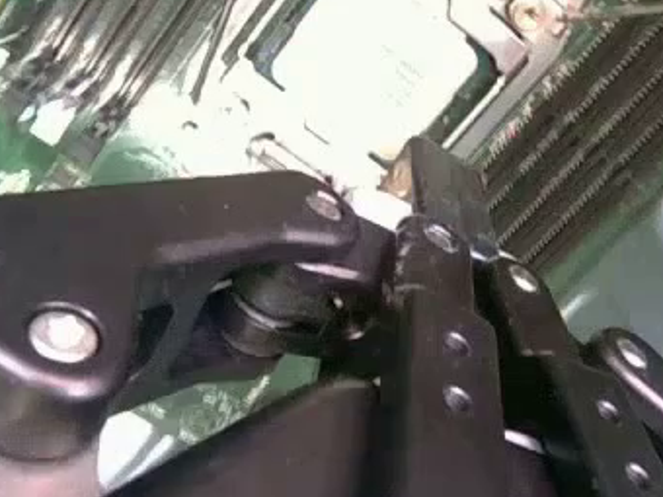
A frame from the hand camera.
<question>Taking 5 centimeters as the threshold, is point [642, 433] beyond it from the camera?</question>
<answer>Yes</answer>
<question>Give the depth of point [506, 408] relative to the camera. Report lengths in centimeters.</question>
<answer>~11.0 centimeters</answer>
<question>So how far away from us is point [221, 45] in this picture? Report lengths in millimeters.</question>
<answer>~165 millimeters</answer>
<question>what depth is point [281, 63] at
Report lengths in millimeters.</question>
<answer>~162 millimeters</answer>
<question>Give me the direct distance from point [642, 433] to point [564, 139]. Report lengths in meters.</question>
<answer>~0.092 meters</answer>
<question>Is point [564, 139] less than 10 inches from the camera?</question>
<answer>Yes</answer>
